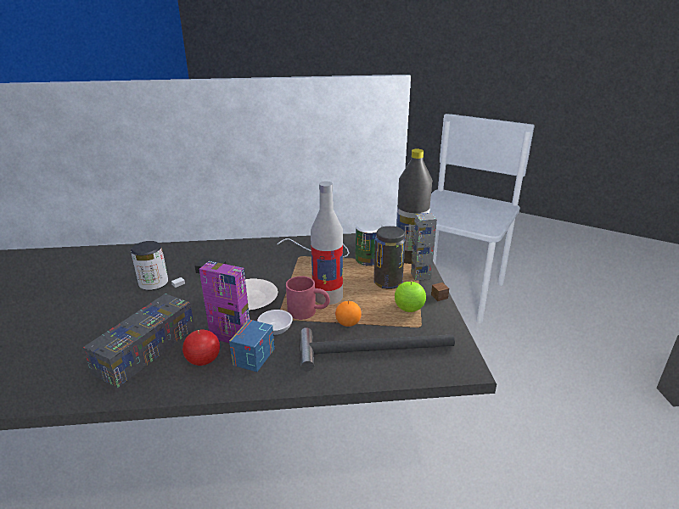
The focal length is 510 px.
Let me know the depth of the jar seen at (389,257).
125 centimetres
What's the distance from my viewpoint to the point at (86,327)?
117 centimetres
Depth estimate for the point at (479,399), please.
197 centimetres
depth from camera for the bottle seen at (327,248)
117 centimetres
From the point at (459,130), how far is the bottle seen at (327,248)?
154 centimetres
